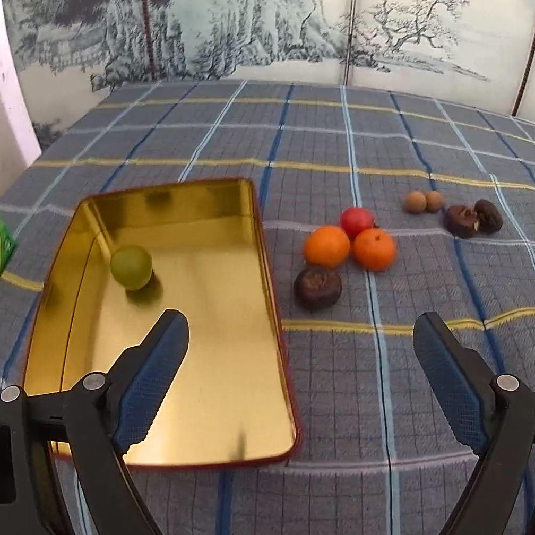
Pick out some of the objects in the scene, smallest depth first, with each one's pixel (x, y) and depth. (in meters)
- gold tray: [229, 400], 0.198 m
- green fruit: [131, 266], 0.240 m
- dark brown mushroom: [316, 287], 0.248 m
- red fruit: [353, 221], 0.301 m
- dark brown mushroom: [462, 221], 0.315 m
- dark brown mushroom: [491, 220], 0.317 m

